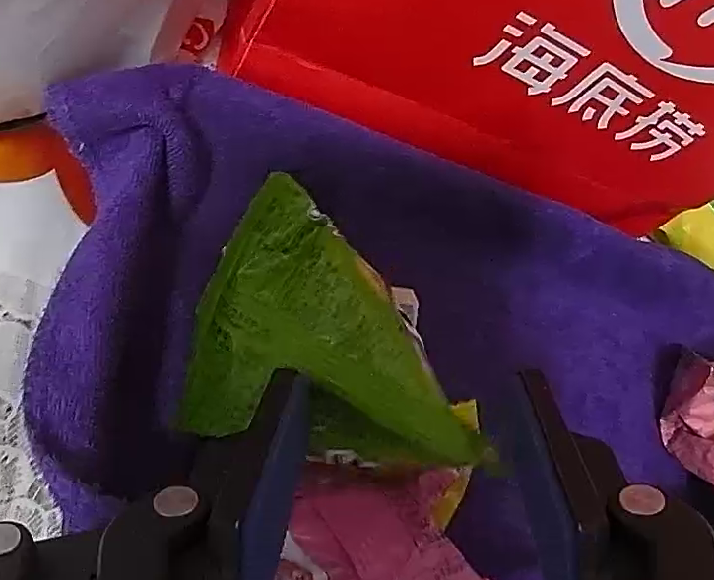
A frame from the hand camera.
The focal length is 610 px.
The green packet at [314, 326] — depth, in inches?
It's roughly 5.1 in from the lens.
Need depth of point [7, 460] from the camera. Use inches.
That's 5.5 in.
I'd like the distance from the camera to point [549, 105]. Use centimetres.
Estimated at 19.1 cm.
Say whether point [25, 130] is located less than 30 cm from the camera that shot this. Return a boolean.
true
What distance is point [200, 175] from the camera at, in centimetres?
The depth is 18.3 cm.
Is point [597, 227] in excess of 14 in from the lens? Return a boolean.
false
